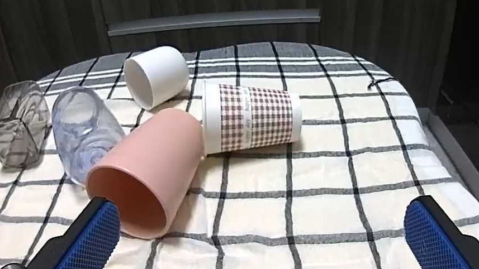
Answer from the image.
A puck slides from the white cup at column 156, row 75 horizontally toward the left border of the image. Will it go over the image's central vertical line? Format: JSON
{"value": "no"}
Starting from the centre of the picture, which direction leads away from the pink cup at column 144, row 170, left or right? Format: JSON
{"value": "right"}
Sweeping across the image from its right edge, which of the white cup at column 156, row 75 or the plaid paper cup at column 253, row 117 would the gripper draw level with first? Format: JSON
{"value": "the plaid paper cup"}
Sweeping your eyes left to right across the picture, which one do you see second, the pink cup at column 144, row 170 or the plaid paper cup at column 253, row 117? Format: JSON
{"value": "the plaid paper cup"}
